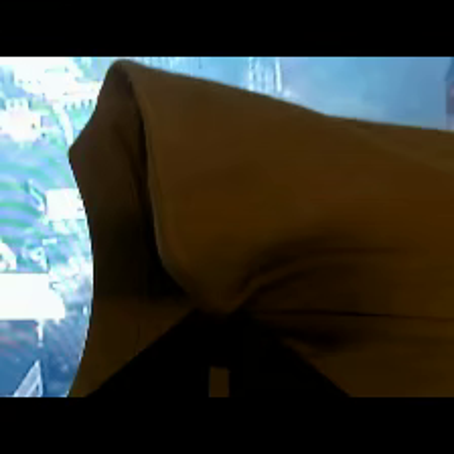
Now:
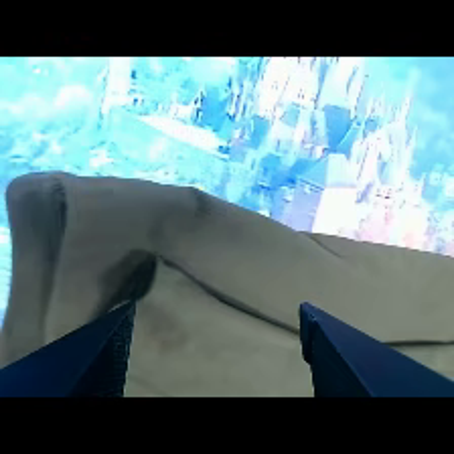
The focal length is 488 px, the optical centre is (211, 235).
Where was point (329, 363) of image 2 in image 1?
on the gripper
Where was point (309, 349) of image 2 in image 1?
on the gripper
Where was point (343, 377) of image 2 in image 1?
on the gripper
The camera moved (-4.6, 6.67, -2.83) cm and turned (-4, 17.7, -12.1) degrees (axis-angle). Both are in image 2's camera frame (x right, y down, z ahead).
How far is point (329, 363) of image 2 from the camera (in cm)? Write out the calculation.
Match in image 1: it moves with the camera, so can't triangulate
Depth ≈ 10.2 cm
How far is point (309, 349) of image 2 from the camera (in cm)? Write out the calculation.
Match in image 1: it moves with the camera, so can't triangulate
Depth ≈ 11.5 cm
